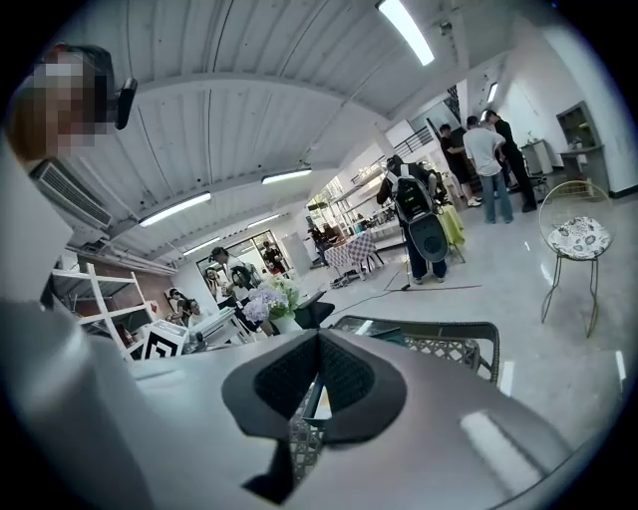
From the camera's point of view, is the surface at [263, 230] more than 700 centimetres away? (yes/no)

no

